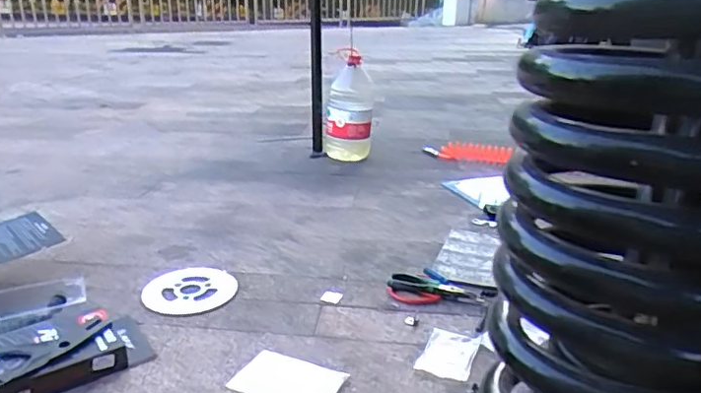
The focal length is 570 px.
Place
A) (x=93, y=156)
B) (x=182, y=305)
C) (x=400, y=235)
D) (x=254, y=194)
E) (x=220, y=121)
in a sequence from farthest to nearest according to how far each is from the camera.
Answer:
(x=220, y=121) → (x=93, y=156) → (x=254, y=194) → (x=400, y=235) → (x=182, y=305)

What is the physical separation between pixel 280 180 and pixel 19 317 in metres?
0.841

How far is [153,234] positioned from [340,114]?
0.669 metres

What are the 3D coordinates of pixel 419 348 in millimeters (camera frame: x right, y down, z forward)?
(107, 236, 894)

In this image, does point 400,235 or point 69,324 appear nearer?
point 69,324

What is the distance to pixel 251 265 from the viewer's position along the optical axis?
112.4 centimetres

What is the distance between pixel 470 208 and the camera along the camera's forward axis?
4.756 ft

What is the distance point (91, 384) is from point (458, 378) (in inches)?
20.42

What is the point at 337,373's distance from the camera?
0.824 m

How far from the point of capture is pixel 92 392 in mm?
782

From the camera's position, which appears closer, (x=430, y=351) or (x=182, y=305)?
(x=430, y=351)

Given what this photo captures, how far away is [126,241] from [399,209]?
0.642 meters

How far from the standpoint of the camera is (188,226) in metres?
1.302

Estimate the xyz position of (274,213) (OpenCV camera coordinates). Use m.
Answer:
(-0.184, 0.041, 1.382)

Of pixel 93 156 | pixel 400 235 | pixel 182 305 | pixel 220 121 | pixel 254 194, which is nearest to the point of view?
pixel 182 305

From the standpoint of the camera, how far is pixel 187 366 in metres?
0.841

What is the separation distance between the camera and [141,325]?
3.035 ft

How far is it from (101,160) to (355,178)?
2.556 feet

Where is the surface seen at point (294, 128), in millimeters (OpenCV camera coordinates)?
(-203, -246, 2053)

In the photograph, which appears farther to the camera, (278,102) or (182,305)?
(278,102)

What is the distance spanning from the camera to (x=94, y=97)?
2.547 meters

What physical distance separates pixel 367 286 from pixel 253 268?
0.229 metres

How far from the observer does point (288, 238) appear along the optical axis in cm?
123.7
